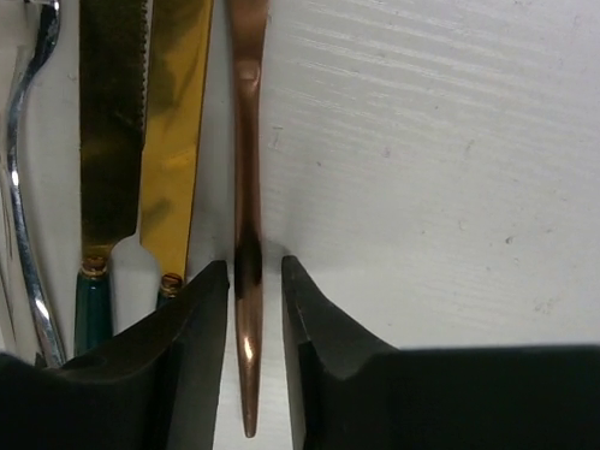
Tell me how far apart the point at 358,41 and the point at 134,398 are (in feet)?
0.316

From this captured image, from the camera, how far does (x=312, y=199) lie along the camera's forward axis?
140mm

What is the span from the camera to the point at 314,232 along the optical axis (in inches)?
5.75

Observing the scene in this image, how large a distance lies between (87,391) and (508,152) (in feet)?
0.418

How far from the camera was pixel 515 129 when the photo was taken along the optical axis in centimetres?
13.4

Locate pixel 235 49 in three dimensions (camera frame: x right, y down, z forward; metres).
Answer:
(-0.016, -0.043, 0.114)

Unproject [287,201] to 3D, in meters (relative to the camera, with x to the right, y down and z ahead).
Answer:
(-0.004, -0.007, 0.140)

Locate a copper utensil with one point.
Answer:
(250, 94)

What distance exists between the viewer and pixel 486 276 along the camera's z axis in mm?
161

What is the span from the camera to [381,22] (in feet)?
0.378

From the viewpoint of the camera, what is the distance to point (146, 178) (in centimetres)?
13.0

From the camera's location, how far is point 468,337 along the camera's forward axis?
0.175m

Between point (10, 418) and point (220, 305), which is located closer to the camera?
point (10, 418)

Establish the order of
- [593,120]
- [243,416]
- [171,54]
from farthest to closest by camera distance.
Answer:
[243,416], [593,120], [171,54]

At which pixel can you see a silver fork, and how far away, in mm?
(15, 94), 115 mm

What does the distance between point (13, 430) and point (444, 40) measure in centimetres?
11.9

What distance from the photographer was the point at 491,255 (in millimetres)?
156

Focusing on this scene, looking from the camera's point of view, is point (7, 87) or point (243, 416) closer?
point (7, 87)

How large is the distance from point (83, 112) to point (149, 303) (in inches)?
2.62
